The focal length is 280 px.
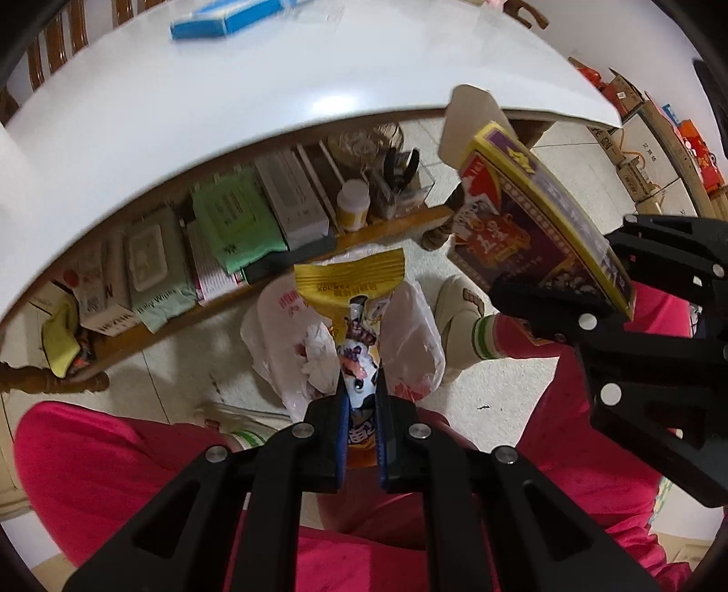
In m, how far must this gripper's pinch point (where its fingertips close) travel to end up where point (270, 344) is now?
0.25

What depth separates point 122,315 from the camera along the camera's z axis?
30.4cm

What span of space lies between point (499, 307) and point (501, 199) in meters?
0.05

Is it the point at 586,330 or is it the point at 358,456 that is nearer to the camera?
the point at 586,330

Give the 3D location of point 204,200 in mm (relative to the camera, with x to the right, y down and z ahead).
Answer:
(-243, -163, 359)

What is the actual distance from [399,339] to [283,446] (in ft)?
1.27

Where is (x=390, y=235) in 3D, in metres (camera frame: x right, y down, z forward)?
(0.049, -0.121, 0.464)

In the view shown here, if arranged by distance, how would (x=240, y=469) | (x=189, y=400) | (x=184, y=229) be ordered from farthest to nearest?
(x=189, y=400) → (x=184, y=229) → (x=240, y=469)

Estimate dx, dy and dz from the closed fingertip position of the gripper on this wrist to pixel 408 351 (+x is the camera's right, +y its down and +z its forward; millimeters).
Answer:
(73, 36, 295)

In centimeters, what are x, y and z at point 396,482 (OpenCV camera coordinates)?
(0.9, 4.8, 6.5)

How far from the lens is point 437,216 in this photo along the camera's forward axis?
48.4 cm

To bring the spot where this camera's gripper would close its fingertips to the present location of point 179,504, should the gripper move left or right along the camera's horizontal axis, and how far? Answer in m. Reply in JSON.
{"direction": "left", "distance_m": 0.045}

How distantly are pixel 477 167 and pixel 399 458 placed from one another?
0.09 metres

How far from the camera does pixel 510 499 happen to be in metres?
0.05

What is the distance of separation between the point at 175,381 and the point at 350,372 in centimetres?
59.7

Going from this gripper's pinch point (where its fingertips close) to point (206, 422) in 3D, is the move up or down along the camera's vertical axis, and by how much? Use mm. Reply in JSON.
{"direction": "down", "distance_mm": 186}

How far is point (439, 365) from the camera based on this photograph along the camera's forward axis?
372mm

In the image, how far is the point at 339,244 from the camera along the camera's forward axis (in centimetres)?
44.0

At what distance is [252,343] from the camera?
339 mm

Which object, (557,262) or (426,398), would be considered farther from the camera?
(426,398)

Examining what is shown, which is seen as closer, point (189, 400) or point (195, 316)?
point (195, 316)

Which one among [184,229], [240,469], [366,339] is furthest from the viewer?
[184,229]

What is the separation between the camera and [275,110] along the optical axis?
0.286 feet

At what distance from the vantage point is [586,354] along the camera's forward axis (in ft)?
0.23

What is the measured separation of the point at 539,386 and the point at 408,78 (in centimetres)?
77.5

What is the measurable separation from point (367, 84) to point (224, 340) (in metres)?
0.56

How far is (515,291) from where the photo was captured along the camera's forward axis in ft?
0.34
